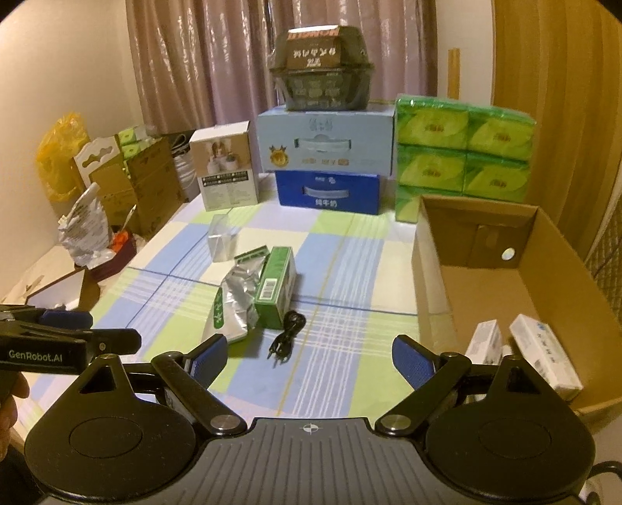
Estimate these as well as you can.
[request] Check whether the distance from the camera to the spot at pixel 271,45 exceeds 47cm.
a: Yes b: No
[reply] a
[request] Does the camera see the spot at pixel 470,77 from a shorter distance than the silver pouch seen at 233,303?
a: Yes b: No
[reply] b
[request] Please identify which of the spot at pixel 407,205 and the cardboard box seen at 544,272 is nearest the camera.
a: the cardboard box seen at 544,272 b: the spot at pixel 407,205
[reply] a
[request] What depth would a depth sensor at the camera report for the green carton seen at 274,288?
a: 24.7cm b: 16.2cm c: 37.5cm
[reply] c
